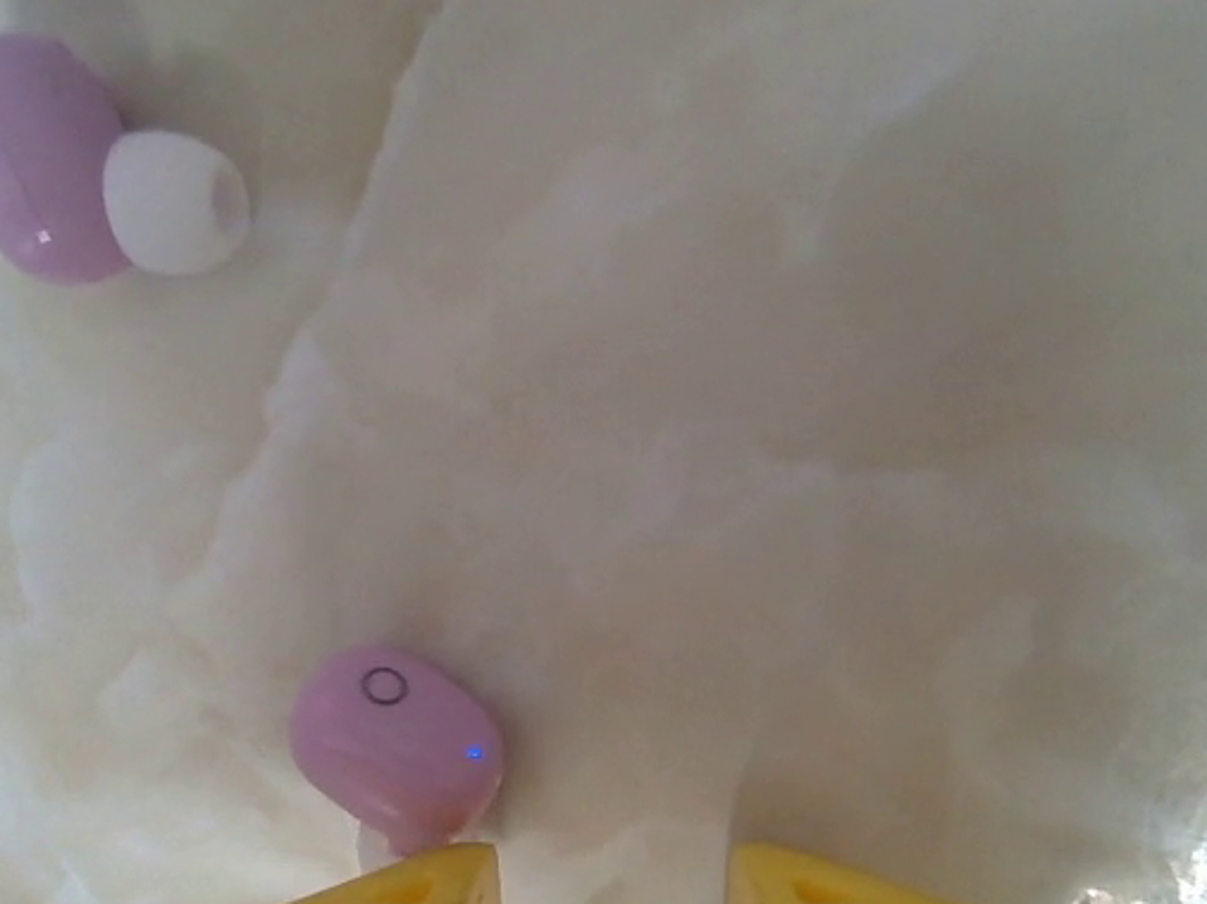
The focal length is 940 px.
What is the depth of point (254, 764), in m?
0.109
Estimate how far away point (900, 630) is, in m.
0.081
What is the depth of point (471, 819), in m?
0.096
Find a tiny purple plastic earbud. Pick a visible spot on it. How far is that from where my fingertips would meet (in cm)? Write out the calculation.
Where the fingertips would meet: pixel (615, 889), depth: about 9.3 cm
Tiny purple plastic earbud: pixel (387, 738), depth: about 9.4 cm
Ahead = object depth - fingertip depth = 9.4 - 9.3 = 0.1 cm
Right of the fingertips: about -2.3 cm
Down from the fingertips: about -1.5 cm
Total distance = sqrt(ahead^2 + right^2 + down^2) = sqrt(0.1^2 + (-2.3)^2 + (-1.5)^2) = 2.7 cm
